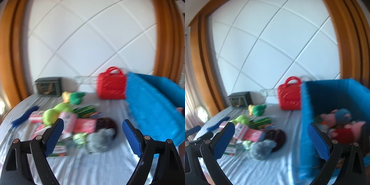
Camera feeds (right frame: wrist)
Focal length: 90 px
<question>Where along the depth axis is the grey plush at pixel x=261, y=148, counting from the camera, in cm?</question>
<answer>Roughly 39.3 cm from the viewpoint.</answer>
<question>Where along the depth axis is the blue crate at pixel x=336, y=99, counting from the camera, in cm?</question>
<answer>Roughly 56.6 cm from the viewpoint.</answer>
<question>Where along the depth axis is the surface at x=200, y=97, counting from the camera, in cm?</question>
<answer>Roughly 133.9 cm from the viewpoint.</answer>
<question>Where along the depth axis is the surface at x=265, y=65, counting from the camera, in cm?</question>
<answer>Roughly 84.3 cm from the viewpoint.</answer>
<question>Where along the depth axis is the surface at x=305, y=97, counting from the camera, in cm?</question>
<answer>Roughly 35.5 cm from the viewpoint.</answer>
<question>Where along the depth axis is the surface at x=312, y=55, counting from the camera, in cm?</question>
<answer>Roughly 71.0 cm from the viewpoint.</answer>
